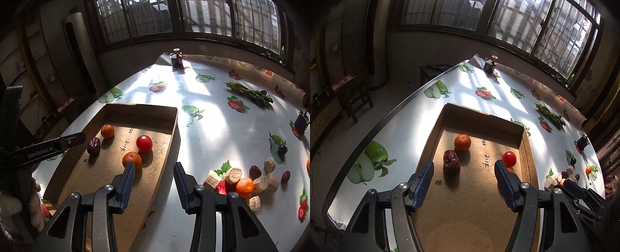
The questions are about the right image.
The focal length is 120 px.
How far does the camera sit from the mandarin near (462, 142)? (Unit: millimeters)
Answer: 207 millimeters.
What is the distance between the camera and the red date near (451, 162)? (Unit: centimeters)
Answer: 17.6 centimeters.
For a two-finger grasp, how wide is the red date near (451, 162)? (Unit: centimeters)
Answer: 2.5 centimeters.
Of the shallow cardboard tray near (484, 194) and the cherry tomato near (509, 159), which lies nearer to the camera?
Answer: The shallow cardboard tray.
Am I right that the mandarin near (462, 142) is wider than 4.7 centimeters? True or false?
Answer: False.
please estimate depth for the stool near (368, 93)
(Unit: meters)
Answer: 1.006 meters.
